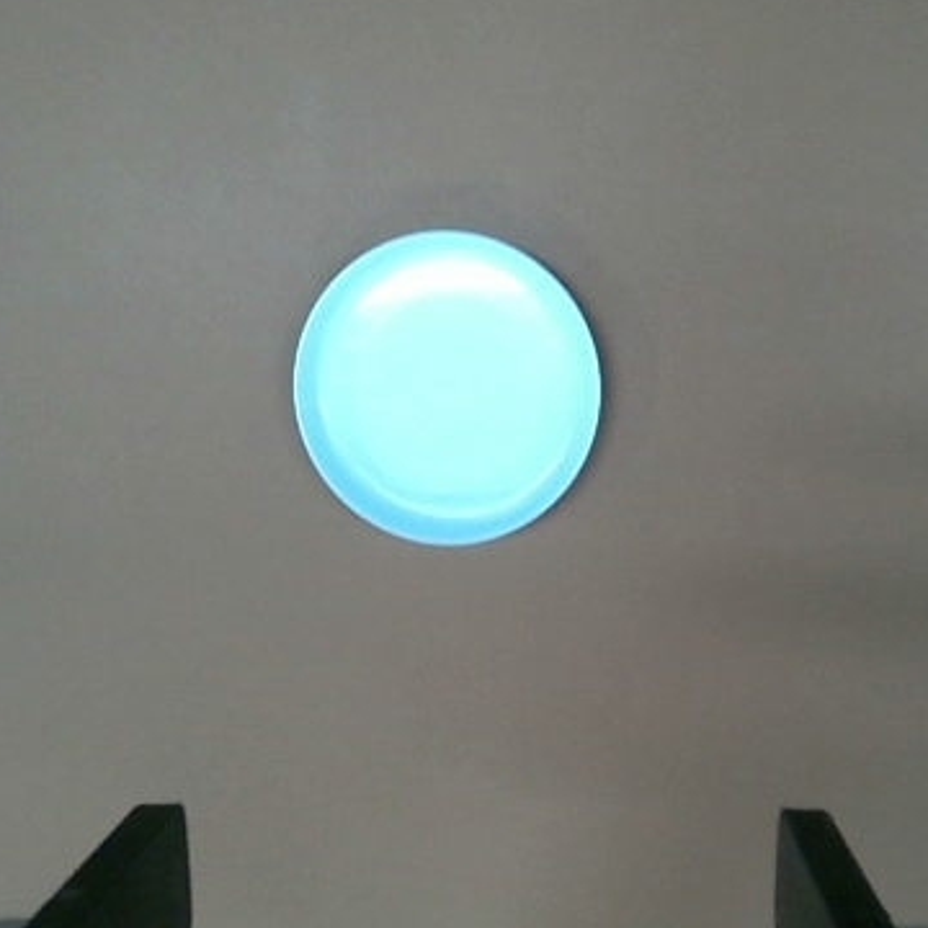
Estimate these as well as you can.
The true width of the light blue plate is 0.18 metres.
